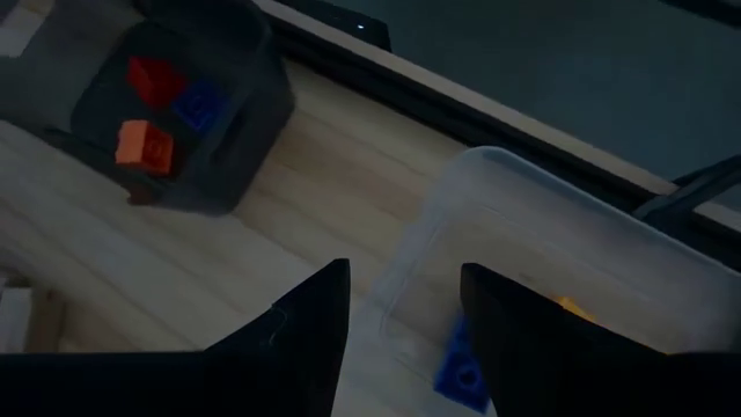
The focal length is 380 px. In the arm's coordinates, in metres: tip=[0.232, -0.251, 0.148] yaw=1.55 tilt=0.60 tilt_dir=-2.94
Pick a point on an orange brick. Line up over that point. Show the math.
Orange brick: pixel (145, 143)
Where the gripper would land: (422, 287)
Offset right in the picture ~ -0.195 m
Offset up in the picture ~ 0.100 m
Picture right, in the arm's axes = (cos(yaw), sin(yaw)) = (cos(1.55), sin(1.55)) = (0.021, 1.000)
Picture up, in the arm's axes = (-sin(yaw), cos(yaw)) = (-1.000, 0.021)
Move = offset right * picture right + offset up * picture up = -0.195 * (0.021, 1.000) + 0.100 * (-1.000, 0.021) = (-0.104, -0.193) m
New position = tip + move = (0.232, -0.251) + (-0.104, -0.193) = (0.128, -0.444) m
Length of the move = sqrt((-0.104)**2 + (-0.193)**2) = 0.219 m
Lined up to begin with (within 0.02 m)? 0.219 >= 0.02, so no
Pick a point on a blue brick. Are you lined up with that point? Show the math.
Blue brick: pixel (197, 105)
Where the gripper would land: (422, 287)
Offset right in the picture ~ -0.165 m
Offset up in the picture ~ 0.133 m
Picture right, in the arm's axes = (cos(yaw), sin(yaw)) = (cos(1.55), sin(1.55)) = (0.021, 1.000)
Picture up, in the arm's axes = (-sin(yaw), cos(yaw)) = (-1.000, 0.021)
Move = offset right * picture right + offset up * picture up = -0.165 * (0.021, 1.000) + 0.133 * (-1.000, 0.021) = (-0.136, -0.162) m
New position = tip + move = (0.232, -0.251) + (-0.136, -0.162) = (0.096, -0.413) m
Length of the move = sqrt((-0.136)**2 + (-0.162)**2) = 0.212 m
Lined up (within 0.02 m)? 0.212 >= 0.02, so no
